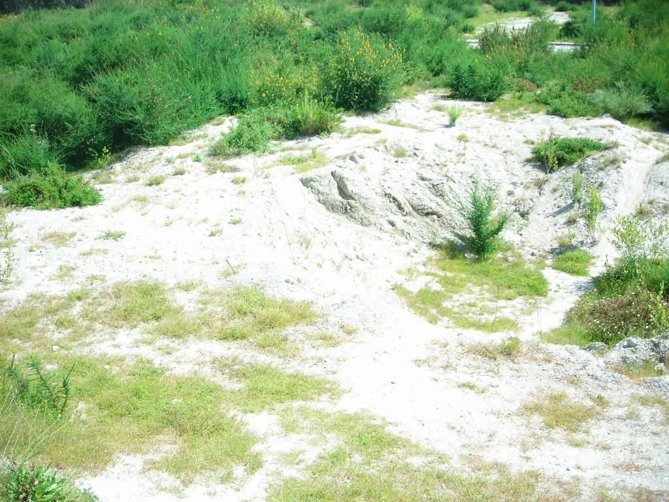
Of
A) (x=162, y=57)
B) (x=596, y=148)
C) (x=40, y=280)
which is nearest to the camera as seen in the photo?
(x=40, y=280)

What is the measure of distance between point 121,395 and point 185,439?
100cm

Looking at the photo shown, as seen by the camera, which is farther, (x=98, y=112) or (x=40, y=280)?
(x=98, y=112)

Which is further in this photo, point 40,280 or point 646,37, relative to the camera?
point 646,37

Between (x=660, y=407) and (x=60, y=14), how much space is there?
24.3 m

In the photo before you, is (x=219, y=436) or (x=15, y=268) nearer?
(x=219, y=436)

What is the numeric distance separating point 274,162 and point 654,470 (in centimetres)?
826

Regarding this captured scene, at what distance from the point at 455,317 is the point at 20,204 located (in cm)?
741

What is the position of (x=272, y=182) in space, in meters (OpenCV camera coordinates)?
(-1.07, -1.19, 10.26)

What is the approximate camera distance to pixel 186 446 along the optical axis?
500cm

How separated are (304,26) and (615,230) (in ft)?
50.0

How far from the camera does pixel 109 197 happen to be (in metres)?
10.5

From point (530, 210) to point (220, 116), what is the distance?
727 centimetres

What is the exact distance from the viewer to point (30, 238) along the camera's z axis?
8.86 m

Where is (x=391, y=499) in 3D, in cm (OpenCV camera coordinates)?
(42, 184, 441)

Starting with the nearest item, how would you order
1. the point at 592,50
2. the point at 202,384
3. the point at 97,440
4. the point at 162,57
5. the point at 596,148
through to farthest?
1. the point at 97,440
2. the point at 202,384
3. the point at 596,148
4. the point at 162,57
5. the point at 592,50

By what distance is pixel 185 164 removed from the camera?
1141 cm

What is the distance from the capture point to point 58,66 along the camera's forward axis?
1573 cm

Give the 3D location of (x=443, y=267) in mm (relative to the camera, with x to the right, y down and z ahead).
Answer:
(1739, 266, 9500)

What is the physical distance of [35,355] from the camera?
6.28 meters

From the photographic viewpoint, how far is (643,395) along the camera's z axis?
5.70 metres

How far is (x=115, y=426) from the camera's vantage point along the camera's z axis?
5.23 metres

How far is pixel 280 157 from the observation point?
1142 centimetres
